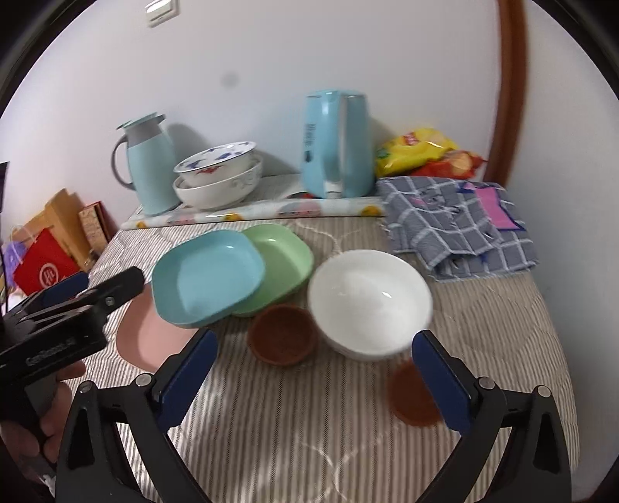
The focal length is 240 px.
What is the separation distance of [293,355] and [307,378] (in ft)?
0.098

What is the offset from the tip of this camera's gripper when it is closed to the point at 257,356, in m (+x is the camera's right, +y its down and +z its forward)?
(-0.057, 0.055, 0.089)

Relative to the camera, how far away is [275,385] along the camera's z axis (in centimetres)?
22.3

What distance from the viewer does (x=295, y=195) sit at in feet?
1.560

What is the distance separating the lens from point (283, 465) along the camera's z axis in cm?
16.3

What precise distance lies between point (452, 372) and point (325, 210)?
1.164ft

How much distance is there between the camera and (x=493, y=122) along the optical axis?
0.403 meters

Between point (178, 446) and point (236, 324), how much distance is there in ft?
0.558

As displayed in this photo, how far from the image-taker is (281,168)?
55.5cm

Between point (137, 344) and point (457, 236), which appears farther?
point (457, 236)

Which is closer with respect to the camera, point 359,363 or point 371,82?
point 359,363

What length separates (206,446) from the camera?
172 millimetres

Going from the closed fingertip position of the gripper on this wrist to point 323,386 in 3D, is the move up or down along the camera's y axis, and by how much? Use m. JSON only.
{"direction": "down", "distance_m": 0.089}

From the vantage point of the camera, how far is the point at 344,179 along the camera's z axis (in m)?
0.400

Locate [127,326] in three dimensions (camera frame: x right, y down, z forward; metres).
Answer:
(-0.264, 0.089, 0.252)

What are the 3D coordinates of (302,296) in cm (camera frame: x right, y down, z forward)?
(-1.5, 4.2, 30.3)

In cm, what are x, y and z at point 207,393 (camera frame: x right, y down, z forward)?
(-11.7, 14.2, 21.5)

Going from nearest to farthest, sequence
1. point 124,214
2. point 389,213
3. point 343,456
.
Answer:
point 343,456, point 389,213, point 124,214

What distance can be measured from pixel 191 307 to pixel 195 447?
16.6 cm

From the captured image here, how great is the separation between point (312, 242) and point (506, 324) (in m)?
0.320

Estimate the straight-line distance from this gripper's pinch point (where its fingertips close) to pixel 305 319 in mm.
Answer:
123

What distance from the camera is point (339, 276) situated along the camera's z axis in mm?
264

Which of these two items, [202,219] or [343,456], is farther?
[202,219]

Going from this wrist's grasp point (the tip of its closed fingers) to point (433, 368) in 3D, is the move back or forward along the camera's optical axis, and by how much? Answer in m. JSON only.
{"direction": "back", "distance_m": 0.043}

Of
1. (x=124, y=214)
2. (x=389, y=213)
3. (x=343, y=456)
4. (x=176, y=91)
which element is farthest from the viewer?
(x=124, y=214)

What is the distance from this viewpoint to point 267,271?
0.334 meters

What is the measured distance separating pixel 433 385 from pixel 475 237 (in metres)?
0.318
